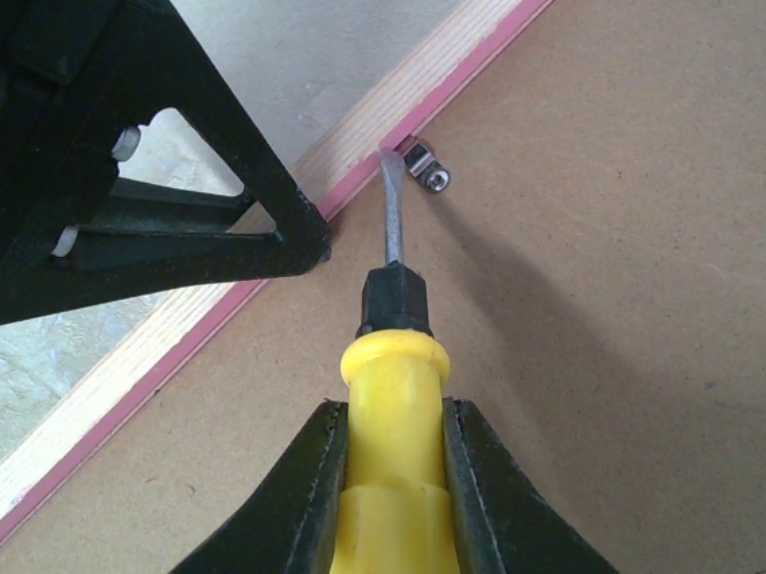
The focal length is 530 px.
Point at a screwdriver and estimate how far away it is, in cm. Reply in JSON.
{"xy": [395, 523], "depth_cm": 7.4}
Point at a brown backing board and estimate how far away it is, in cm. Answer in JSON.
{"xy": [615, 252], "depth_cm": 12.0}
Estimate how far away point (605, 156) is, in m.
0.128
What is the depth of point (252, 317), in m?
0.152
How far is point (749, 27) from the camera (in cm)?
12.7
